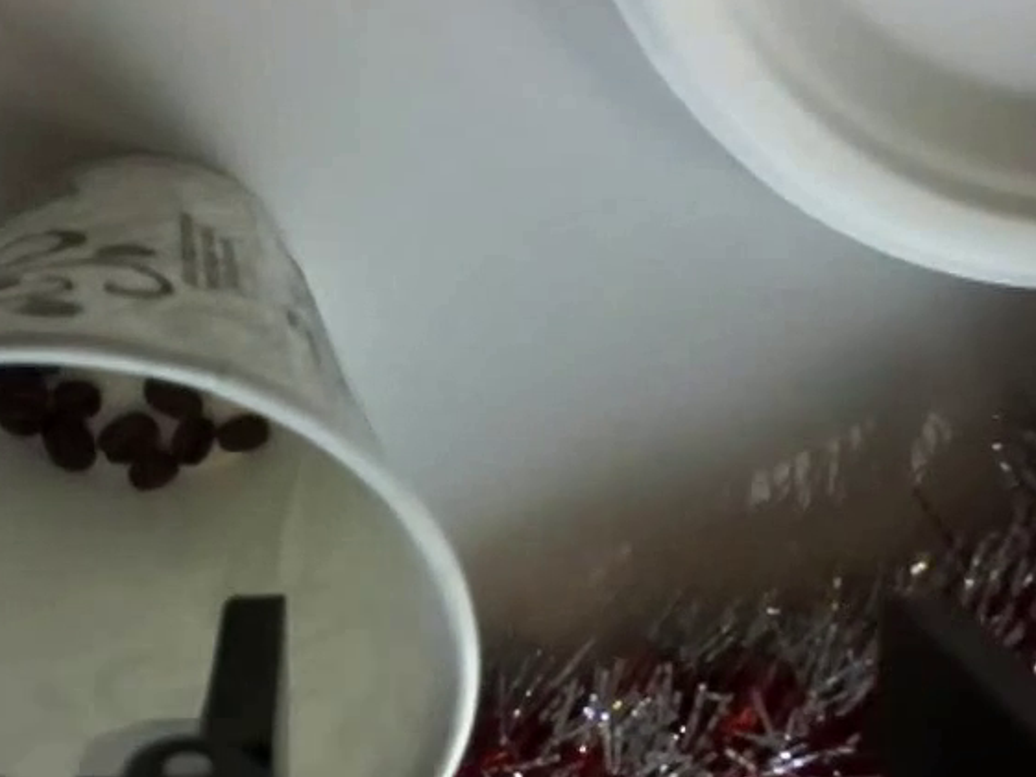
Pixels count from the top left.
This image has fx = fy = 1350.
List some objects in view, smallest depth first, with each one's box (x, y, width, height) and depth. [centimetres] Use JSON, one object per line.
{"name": "brown coffee bean", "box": [42, 413, 54, 59], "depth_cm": 24.3}
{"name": "brown coffee bean", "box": [98, 410, 63, 53], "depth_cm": 24.6}

